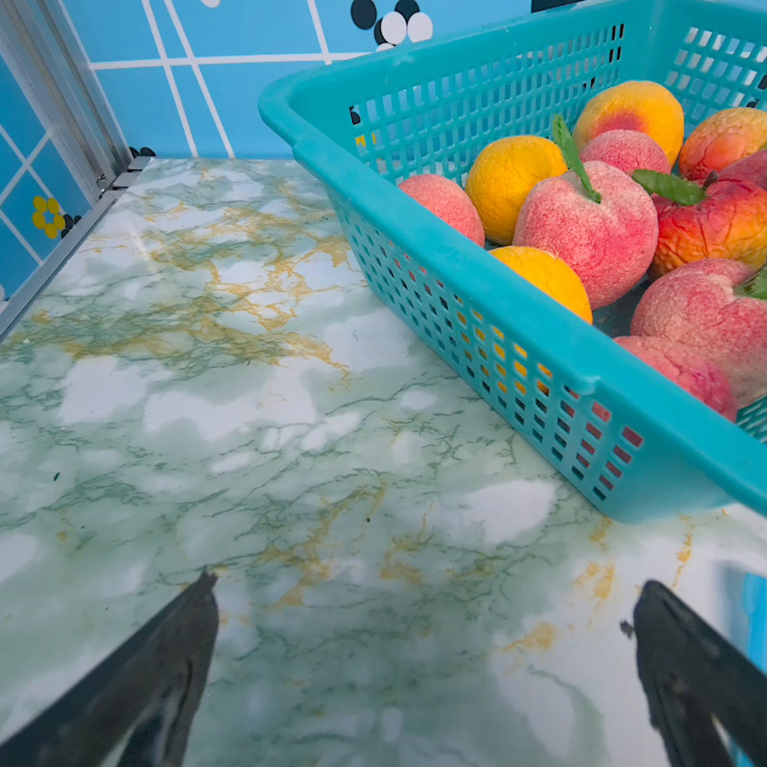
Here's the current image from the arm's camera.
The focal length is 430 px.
The gripper should point straight at the large pink peach at [694, 312]. How far must it move in each in-plane direction? No need to be exact. Spell it out.
Answer:
Twelve centimetres to the right and two centimetres up.
How far forward of the tool tip is the large pink peach at [694, 312], along the tool axis? No need to be exact. Spell it out.
Answer:
Eleven centimetres.
